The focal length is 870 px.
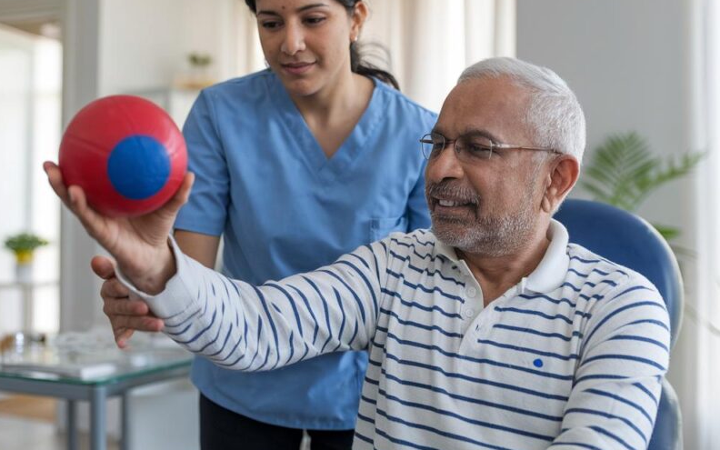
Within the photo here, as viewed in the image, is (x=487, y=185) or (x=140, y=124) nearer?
(x=140, y=124)

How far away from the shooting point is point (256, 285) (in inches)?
59.2

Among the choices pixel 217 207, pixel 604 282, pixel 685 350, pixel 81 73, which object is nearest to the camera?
pixel 604 282

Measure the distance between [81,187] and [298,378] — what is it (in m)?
0.69

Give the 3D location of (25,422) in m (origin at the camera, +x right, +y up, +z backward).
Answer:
(-1.95, -1.15, -5.09)

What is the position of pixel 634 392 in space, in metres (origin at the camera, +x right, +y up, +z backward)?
(0.33, -0.20, -1.04)

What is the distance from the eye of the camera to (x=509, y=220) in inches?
49.0

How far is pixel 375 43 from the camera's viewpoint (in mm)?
1782

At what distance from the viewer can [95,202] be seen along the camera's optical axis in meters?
0.90

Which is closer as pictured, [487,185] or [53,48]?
[487,185]

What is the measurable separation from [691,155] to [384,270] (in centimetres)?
230

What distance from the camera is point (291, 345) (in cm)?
124

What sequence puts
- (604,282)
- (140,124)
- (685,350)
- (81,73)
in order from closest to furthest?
1. (140,124)
2. (604,282)
3. (685,350)
4. (81,73)

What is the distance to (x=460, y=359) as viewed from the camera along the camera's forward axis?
1.20m

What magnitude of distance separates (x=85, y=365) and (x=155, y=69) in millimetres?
2721

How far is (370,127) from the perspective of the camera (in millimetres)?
1531

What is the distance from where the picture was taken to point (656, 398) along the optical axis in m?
1.07

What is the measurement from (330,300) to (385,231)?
0.86 feet

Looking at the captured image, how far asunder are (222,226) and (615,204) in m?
2.03

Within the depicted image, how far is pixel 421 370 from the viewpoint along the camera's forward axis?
4.03 feet

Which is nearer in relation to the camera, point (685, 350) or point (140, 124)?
point (140, 124)

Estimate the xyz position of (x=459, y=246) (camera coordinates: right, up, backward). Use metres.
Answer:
(0.14, -0.03, -1.26)

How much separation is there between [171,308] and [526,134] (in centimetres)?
55
